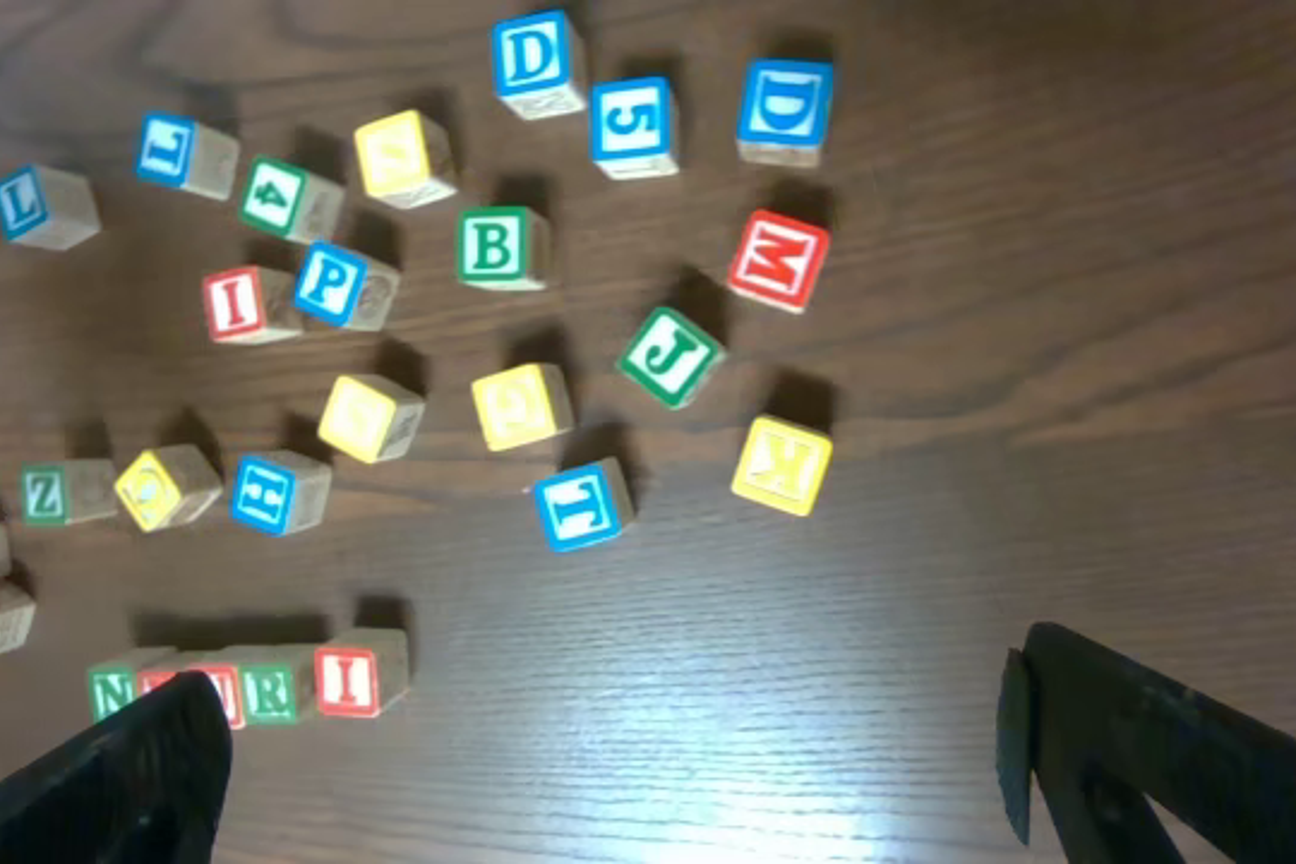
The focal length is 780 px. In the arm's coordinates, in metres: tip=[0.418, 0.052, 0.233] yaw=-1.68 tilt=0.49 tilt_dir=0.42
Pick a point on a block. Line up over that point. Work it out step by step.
Block: pixel (786, 457)
Going straight down, the gripper lands at: (749, 507)
Offset right in the picture: about 0.016 m
Offset up in the picture: about 0.023 m
Picture right, in the arm's axes = (cos(yaw), sin(yaw)) = (cos(-1.68), sin(-1.68)) = (-0.109, -0.994)
Picture up, in the arm's axes = (-sin(yaw), cos(yaw)) = (0.994, -0.109)
Move = offset right * picture right + offset up * picture up = 0.016 * (-0.109, -0.994) + 0.023 * (0.994, -0.109) = (0.021, -0.018) m
Goal = tip + move = (0.418, 0.052) + (0.021, -0.018) = (0.439, 0.034) m
Length of the move = sqrt(0.021^2 + (-0.018)^2) = 0.028 m
Lined up before the move (within 0.02 m)? 0.028 >= 0.02, so no
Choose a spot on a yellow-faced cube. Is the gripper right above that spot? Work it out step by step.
Yellow-faced cube: pixel (519, 394)
Going straight down, the gripper lands at: (749, 507)
Offset right in the picture: about -0.090 m
Offset up in the picture: about 0.047 m
Picture right, in the arm's axes = (cos(yaw), sin(yaw)) = (cos(-1.68), sin(-1.68)) = (-0.109, -0.994)
Picture up, in the arm's axes = (-sin(yaw), cos(yaw)) = (0.994, -0.109)
Move = offset right * picture right + offset up * picture up = -0.090 * (-0.109, -0.994) + 0.047 * (0.994, -0.109) = (0.057, 0.084) m
Goal = tip + move = (0.418, 0.052) + (0.057, 0.084) = (0.475, 0.136) m
Length of the move = sqrt(0.057^2 + 0.084^2) = 0.102 m
Lined up (within 0.02 m)? 0.102 >= 0.02, so no
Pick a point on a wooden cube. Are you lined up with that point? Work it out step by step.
Wooden cube: pixel (375, 411)
Going straight down, the gripper lands at: (749, 507)
Offset right in the picture: about -0.156 m
Offset up in the picture: about 0.040 m
Picture right, in the arm's axes = (cos(yaw), sin(yaw)) = (cos(-1.68), sin(-1.68)) = (-0.109, -0.994)
Picture up, in the arm's axes = (-sin(yaw), cos(yaw)) = (0.994, -0.109)
Move = offset right * picture right + offset up * picture up = -0.156 * (-0.109, -0.994) + 0.040 * (0.994, -0.109) = (0.057, 0.151) m
Goal = tip + move = (0.418, 0.052) + (0.057, 0.151) = (0.475, 0.203) m
Length of the move = sqrt(0.057^2 + 0.151^2) = 0.161 m
Lined up (within 0.02 m)? 0.161 >= 0.02, so no
